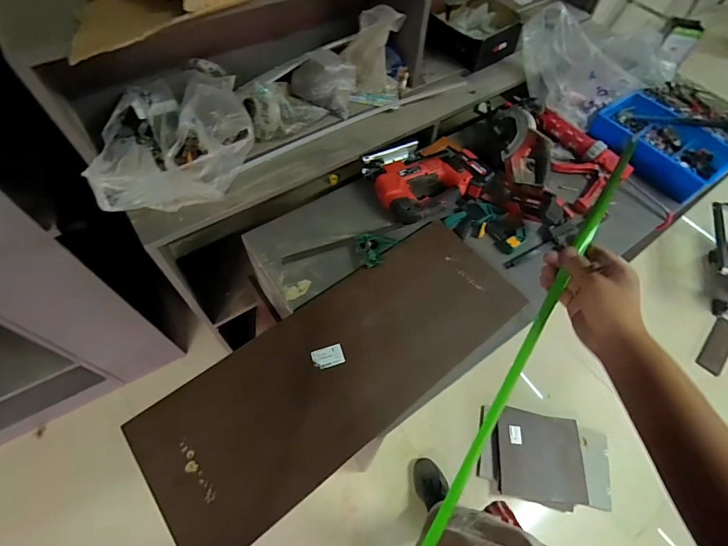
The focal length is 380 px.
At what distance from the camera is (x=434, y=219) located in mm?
963

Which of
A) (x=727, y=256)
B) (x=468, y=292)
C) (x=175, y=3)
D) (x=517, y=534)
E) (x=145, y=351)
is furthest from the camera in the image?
(x=727, y=256)

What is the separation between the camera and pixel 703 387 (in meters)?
1.673

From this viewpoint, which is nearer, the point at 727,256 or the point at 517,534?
the point at 517,534

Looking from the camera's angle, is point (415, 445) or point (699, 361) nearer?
point (415, 445)

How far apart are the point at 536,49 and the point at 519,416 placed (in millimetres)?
1235

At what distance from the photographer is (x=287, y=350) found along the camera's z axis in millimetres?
797

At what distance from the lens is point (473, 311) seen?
0.883 meters

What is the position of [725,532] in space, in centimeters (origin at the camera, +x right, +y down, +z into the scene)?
(30.9, 22.3, 32.0)

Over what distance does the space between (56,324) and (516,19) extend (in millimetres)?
1585

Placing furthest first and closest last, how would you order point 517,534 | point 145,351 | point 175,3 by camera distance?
1. point 145,351
2. point 175,3
3. point 517,534

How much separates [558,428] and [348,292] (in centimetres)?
109.3

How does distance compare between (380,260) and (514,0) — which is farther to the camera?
(514,0)

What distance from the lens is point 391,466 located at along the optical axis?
4.472 ft

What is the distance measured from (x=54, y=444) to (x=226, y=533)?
1.184m

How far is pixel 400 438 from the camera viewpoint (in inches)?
55.33

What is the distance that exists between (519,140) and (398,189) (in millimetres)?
374

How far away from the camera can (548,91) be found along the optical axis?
1.161m

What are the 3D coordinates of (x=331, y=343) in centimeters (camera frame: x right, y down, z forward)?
(-6.8, 15.0, 80.7)

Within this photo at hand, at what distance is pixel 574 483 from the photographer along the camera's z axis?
1.367 metres

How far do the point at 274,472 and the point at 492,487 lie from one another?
0.985 m

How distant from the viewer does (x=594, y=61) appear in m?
1.054

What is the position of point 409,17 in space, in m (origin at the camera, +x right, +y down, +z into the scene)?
(0.114, -0.635, 0.962)
